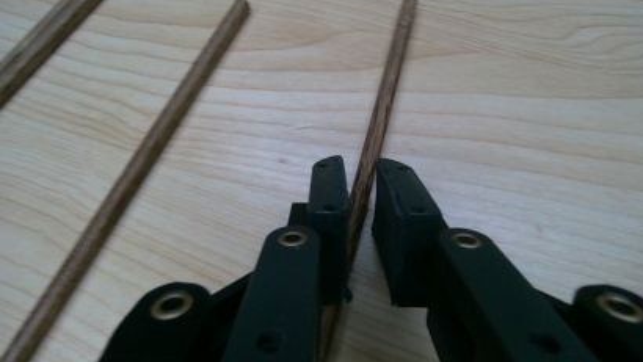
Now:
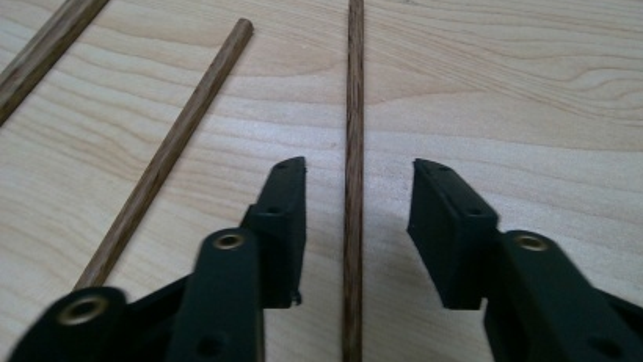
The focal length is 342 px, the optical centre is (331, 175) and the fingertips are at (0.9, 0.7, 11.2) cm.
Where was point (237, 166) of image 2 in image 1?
[236, 131]
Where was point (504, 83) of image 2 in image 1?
[497, 44]
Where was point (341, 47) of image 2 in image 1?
[336, 21]
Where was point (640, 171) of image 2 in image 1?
[639, 116]
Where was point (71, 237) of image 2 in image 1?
[69, 205]
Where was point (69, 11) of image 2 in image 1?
[71, 1]
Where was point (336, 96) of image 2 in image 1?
[333, 63]
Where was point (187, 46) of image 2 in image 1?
[185, 28]
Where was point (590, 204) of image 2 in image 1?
[592, 148]
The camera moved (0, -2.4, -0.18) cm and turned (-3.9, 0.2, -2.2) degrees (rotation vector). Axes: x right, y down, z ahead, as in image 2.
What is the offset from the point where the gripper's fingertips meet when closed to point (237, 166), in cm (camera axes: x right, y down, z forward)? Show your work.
Match in image 1: (236, 131)
Lens distortion: small
With the camera's turn undone = (236, 131) rotated by (3.9, -0.2, 2.2) degrees = (236, 103)
Parallax in y = 103 - 166 = -63 px
Pixels from centre = 103 - 175 = -72 px
Depth = (focal length * move down - pixels from centre * move ahead) / parallax = (342 * (-2.4) - (-72) * (-0.18)) / (-63) = (-820.8 - 12.96) / (-63) = -833.76 / (-63) = 13.2 cm
Right of the camera = (x - centre x) * depth / focal length = (237 - 331) * 13.2 / 342 = -3.6 cm
Down from the camera = (y - centre y) * depth / focal length = (166 - 175) * 13.2 / 342 = -0.3 cm
From the fingertips = (right, down, depth) - fingertips = (-3.6, -0.3, 13.2) - (0.9, 0.7, 11.2) = (-4.5, -1.0, 2.0) cm
Between the fingers? no
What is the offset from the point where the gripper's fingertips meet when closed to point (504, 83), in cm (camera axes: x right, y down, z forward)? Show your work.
Match in image 1: (497, 44)
Lens distortion: small
With the camera's turn undone = (497, 44) rotated by (3.9, -0.2, 2.2) degrees = (506, 24)
Parallax in y = 24 - 83 = -59 px
Pixels from centre = 24 - 175 = -151 px
Depth = (focal length * move down - pixels from centre * move ahead) / parallax = (342 * (-2.4) - (-151) * (-0.18)) / (-59) = (-820.8 - 27.18) / (-59) = -847.98 / (-59) = 14.4 cm
Right of the camera = (x - centre x) * depth / focal length = (504 - 331) * 14.4 / 342 = 7.3 cm
Down from the camera = (y - centre y) * depth / focal length = (83 - 175) * 14.4 / 342 = -3.9 cm
From the fingertips = (right, down, depth) - fingertips = (7.3, -3.9, 14.4) - (0.9, 0.7, 11.2) = (6.4, -4.6, 3.2) cm
Between the fingers? no
